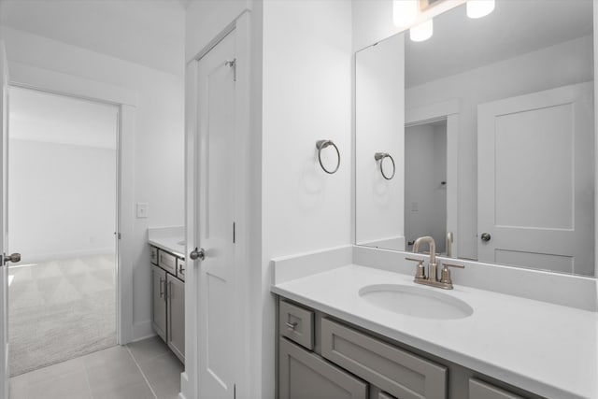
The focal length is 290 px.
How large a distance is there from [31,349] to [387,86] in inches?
128

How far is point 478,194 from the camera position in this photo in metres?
1.25

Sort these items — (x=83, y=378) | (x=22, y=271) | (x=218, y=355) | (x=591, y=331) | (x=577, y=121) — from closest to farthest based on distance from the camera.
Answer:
(x=591, y=331)
(x=577, y=121)
(x=218, y=355)
(x=83, y=378)
(x=22, y=271)

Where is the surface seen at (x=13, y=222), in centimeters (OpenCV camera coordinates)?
(-549, 45, 559)

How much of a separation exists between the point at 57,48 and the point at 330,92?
7.14 feet

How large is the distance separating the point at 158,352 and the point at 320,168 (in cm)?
206

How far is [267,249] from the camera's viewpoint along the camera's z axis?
121 cm

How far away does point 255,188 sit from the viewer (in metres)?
1.23

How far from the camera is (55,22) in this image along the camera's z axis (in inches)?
77.3

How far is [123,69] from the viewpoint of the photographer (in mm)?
2502

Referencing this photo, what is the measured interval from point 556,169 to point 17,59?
3.19 m

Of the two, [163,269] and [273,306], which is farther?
[163,269]

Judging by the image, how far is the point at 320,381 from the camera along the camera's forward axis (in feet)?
3.41

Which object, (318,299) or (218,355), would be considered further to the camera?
(218,355)

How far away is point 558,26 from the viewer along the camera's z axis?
1.06 metres

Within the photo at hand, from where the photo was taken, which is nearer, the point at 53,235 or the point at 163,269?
the point at 163,269

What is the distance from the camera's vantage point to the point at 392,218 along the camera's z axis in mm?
1566

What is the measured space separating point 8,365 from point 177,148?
6.55 feet

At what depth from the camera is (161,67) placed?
2662 millimetres

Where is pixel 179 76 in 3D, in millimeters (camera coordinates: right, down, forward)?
(-1168, -1210, 2848)

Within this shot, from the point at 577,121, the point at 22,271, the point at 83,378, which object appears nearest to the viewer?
the point at 577,121

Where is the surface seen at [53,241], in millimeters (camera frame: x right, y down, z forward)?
(-5032, 863, 5957)

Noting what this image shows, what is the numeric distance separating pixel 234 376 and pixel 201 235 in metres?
0.72
